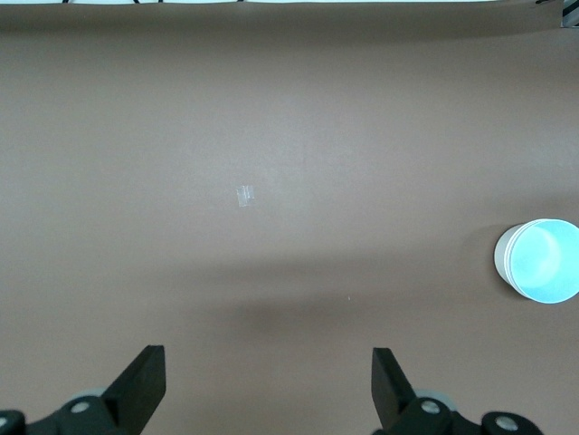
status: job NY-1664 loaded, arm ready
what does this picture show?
a robot's black gripper fingers over a plain brownish-grey surface, with a round white container with a light blue inside off to the right.
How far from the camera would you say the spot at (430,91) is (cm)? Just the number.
52.3
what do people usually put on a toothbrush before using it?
toothpaste
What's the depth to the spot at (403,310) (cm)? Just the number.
54.0
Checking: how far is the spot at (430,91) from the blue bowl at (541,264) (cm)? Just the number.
31.4
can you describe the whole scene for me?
the view looks out over a mostly bare, brownish-grey surface with soft shadows and a small shiny mark on it. a round container, white outside and light blue inside, sits at the right edge. two dark gripper fingers poke in from the bottom.
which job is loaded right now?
job NY-1664 is loaded.
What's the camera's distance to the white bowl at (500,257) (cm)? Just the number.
52.2
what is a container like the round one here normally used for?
holding food, drinks or small items
